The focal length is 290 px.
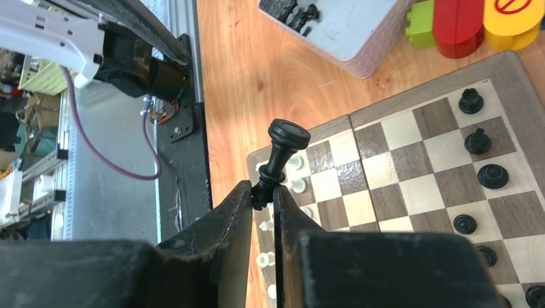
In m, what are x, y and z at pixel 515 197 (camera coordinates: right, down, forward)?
(0.183, 0.033, 0.218)

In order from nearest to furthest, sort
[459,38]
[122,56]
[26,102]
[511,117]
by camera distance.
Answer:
[511,117] < [459,38] < [122,56] < [26,102]

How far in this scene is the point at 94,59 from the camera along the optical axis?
1.282 feet

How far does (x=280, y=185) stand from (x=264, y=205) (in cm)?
1.4

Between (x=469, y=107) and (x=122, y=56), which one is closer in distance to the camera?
(x=469, y=107)

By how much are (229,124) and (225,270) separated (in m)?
0.389

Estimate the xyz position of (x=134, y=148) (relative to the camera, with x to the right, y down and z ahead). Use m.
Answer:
(-0.277, -0.012, 0.589)

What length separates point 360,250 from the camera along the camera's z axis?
1.30 inches

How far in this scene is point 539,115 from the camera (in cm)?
21.8

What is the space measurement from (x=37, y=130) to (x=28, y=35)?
2.710m

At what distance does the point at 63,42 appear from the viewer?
0.370 meters

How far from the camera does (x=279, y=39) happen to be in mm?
415

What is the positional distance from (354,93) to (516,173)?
170 millimetres

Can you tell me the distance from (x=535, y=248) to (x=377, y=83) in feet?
0.652

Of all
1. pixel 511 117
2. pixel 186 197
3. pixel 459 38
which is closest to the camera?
pixel 511 117

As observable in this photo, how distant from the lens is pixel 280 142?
0.128 m

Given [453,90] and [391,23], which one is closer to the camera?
[453,90]

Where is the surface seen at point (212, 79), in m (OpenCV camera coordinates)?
(-0.098, -0.123, 0.486)

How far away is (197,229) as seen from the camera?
0.085 m

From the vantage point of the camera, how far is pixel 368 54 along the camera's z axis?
11.72 inches

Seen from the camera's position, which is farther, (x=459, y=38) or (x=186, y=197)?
(x=186, y=197)

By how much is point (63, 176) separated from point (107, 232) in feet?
0.959

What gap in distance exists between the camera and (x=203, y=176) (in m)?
0.458
